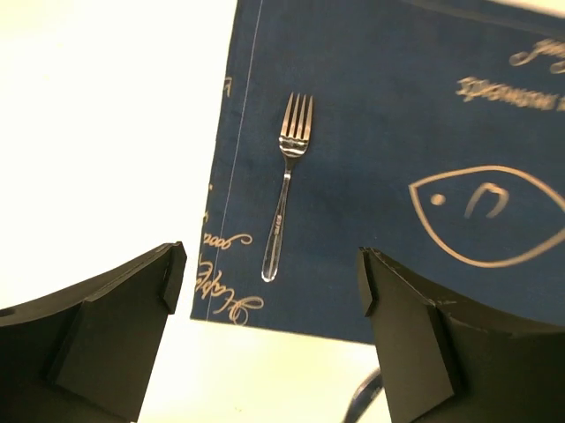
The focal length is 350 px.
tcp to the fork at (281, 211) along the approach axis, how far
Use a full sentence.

Ignoring sideways offset, the fork at (281, 211) is ahead of the fingertips along the gripper's axis by 14.5 centimeters.

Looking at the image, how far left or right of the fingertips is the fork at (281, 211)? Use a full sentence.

The left-right offset of the fork at (281, 211) with respect to the end effector is 0.3 centimeters right.

